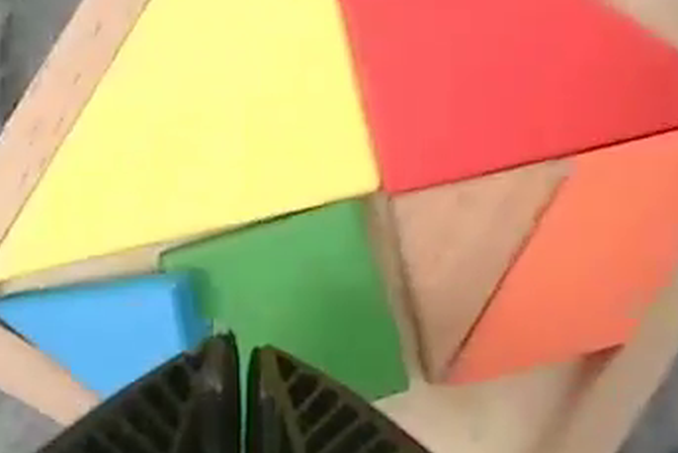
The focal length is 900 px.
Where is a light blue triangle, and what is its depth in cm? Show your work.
Location: (105, 329)
Opposite edges: (38, 347), (204, 324)
Size in pixels = sqrt((204 - 38)^2 + (347 - 324)^2) = 168 px
True size ≈ 2.9 cm
Depth = focal length * true size / size in pixels = 900 * 2.9 / 168 = 15.5 cm
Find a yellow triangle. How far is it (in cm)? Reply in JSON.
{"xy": [222, 97], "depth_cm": 15.3}
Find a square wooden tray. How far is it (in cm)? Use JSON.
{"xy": [99, 38], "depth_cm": 15.1}
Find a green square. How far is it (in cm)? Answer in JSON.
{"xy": [303, 295], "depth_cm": 15.9}
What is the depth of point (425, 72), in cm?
15.6
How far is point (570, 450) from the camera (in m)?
0.165
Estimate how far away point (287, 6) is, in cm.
15.3
